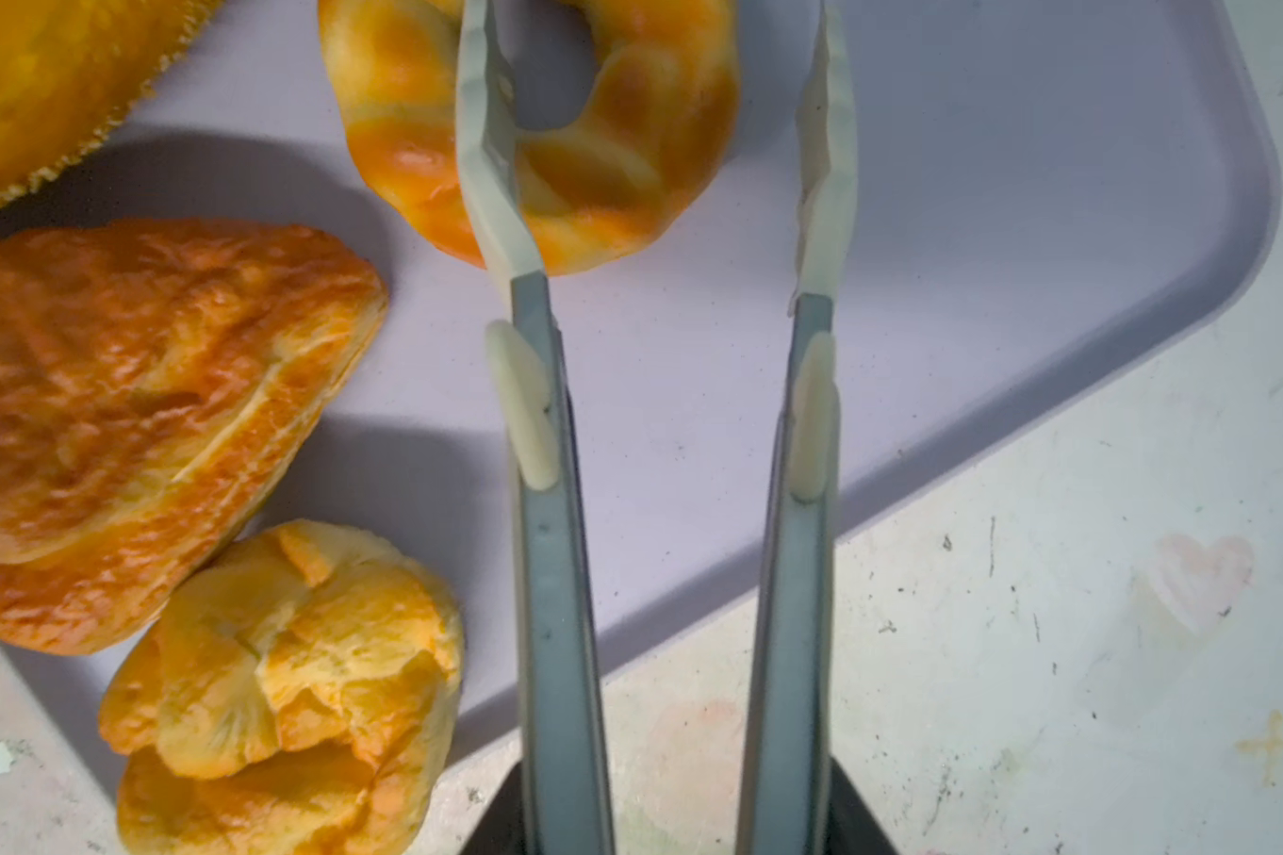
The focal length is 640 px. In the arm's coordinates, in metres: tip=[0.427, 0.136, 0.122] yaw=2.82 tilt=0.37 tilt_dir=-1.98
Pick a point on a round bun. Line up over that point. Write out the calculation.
Round bun: at (276, 712)
Where the gripper would land: (648, 565)
Gap right in the image ≈ -0.092 m
Gap up in the image ≈ -0.021 m
Image right, in the arm's axes = (cos(yaw), sin(yaw)) = (cos(2.82), sin(2.82)) = (-0.949, 0.316)
Image up, in the arm's axes = (-sin(yaw), cos(yaw)) = (-0.316, -0.949)
Move = gap right · image right + gap up · image up = -0.092 · (-0.949, 0.316) + (-0.021) · (-0.316, -0.949) = (0.094, -0.009) m
New position = tip + move = (0.427, 0.136) + (0.094, -0.009) = (0.521, 0.127) m
Length of the move = √(0.094² + (-0.009)²) = 0.094 m
Lined up before the move (within 0.02 m)? 0.094 ≥ 0.02, so no
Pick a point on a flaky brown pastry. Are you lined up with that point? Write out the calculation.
Flaky brown pastry: at (38, 409)
Where the gripper would land: (648, 565)
Gap right in the image ≈ -0.126 m
Gap up in the image ≈ 0.051 m
Image right, in the arm's axes = (cos(yaw), sin(yaw)) = (cos(2.82), sin(2.82)) = (-0.949, 0.316)
Image up, in the arm's axes = (-sin(yaw), cos(yaw)) = (-0.316, -0.949)
Move = gap right · image right + gap up · image up = -0.126 · (-0.949, 0.316) + 0.051 · (-0.316, -0.949) = (0.103, -0.088) m
New position = tip + move = (0.427, 0.136) + (0.103, -0.088) = (0.530, 0.048) m
Length of the move = √(0.103² + (-0.088)²) = 0.135 m
Lined up (within 0.02 m)? 0.135 ≥ 0.02, so no
